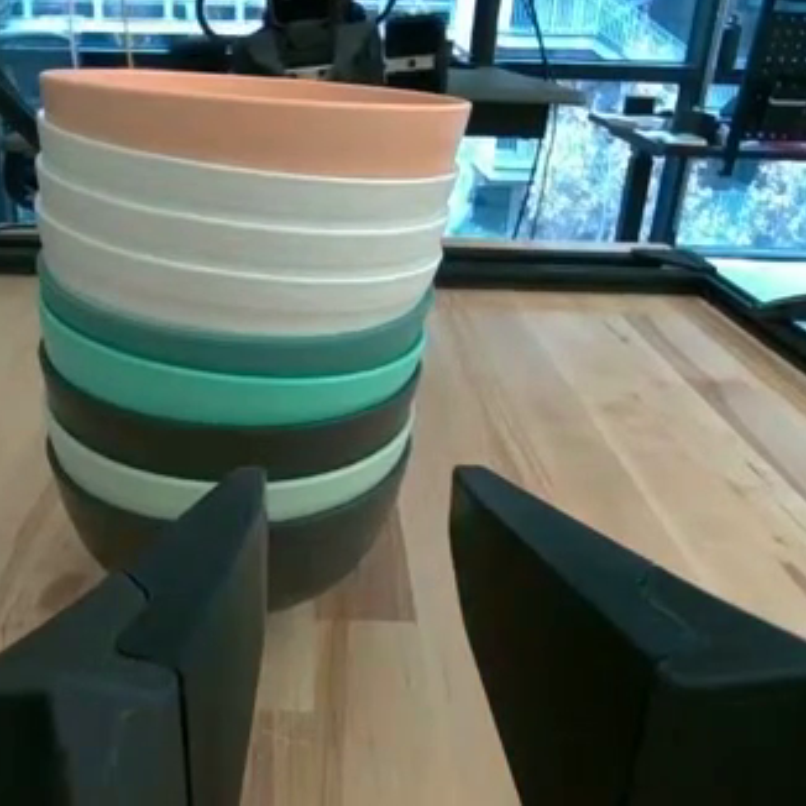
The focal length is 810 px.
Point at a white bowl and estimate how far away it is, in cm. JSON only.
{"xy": [203, 189], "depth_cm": 22.7}
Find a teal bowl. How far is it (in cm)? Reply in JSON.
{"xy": [174, 394], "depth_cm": 25.4}
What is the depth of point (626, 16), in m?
3.617
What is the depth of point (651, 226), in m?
3.639
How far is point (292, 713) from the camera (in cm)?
30.1
